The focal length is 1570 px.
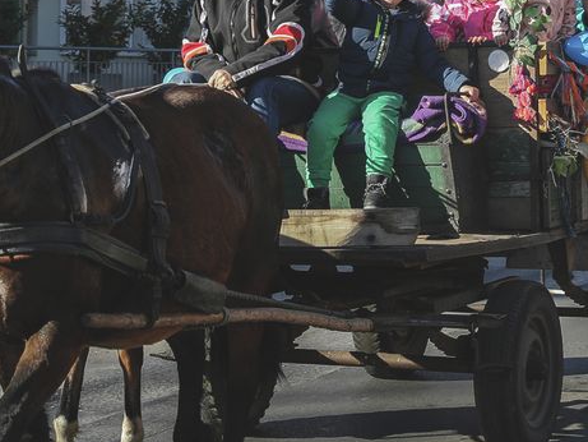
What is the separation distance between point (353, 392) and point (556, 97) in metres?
2.25

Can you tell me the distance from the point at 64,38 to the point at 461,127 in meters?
19.0

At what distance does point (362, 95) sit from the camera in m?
7.23

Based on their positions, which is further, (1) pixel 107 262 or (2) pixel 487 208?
(2) pixel 487 208

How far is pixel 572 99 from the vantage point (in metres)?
7.58

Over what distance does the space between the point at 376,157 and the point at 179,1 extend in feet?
58.8

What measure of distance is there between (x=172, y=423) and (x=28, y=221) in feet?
10.6

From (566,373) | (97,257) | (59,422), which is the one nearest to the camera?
(97,257)

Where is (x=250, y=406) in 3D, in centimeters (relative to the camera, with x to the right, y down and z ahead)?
(-17, 76, 655)

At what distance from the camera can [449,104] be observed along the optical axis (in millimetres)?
7100

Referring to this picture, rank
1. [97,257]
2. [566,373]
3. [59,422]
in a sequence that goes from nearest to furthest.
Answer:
[97,257], [59,422], [566,373]

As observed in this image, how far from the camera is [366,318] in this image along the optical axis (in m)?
6.76

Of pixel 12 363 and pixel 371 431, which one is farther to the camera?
pixel 371 431

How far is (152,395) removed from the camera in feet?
29.2

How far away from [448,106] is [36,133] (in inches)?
93.3

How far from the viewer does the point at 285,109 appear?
708 cm

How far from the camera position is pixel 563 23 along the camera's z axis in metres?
7.60

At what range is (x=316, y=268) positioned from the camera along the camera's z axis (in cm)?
718

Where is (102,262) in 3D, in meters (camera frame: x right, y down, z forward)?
(-0.63, 0.14, 5.31)

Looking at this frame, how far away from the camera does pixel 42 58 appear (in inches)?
942

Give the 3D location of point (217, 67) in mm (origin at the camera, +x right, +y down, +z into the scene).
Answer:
(-343, -690, 7063)

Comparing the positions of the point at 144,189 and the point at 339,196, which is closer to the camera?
the point at 144,189

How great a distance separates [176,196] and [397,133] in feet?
4.85
